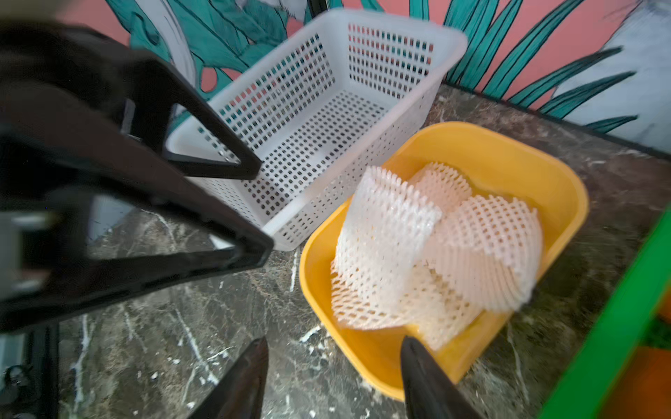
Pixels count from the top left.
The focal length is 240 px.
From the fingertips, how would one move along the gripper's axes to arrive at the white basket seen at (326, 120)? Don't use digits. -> one centimetre left, four centimetres up and thirty-eight centimetres forward
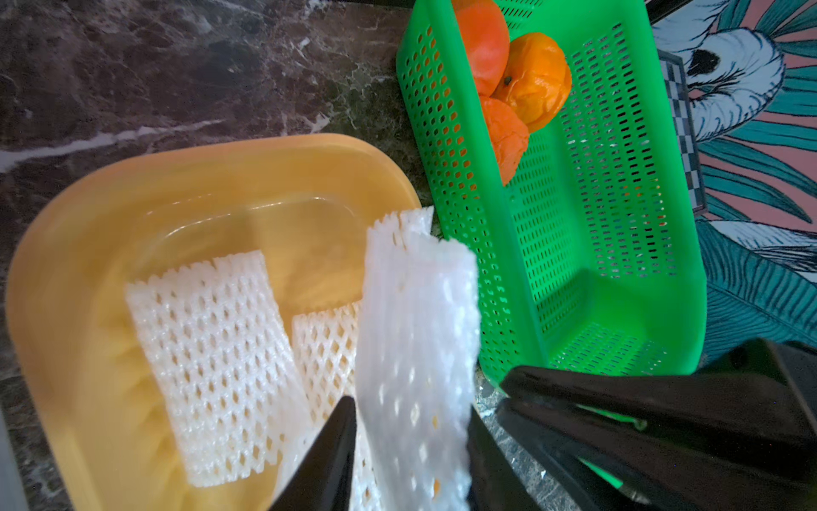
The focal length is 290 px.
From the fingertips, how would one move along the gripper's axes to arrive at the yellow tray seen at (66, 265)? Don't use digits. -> twelve centimetres left, four centimetres up and three centimetres forward
